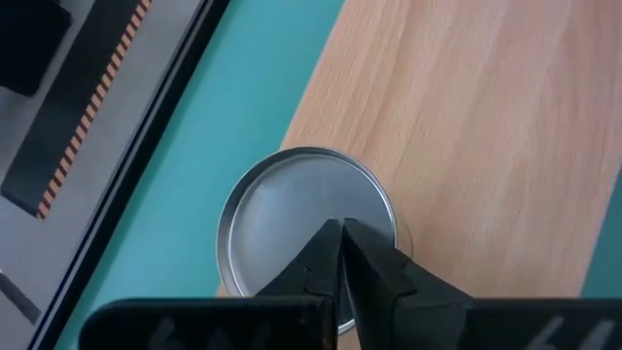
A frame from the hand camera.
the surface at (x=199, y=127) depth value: 12.2 in
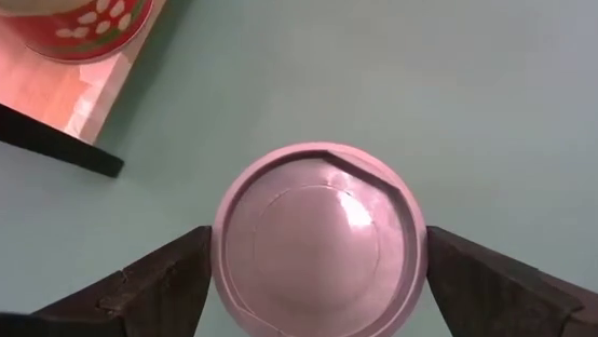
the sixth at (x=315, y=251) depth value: 3.6 in
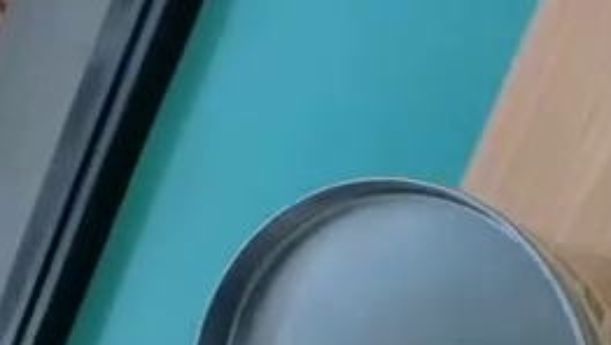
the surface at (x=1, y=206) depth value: 61.6 in
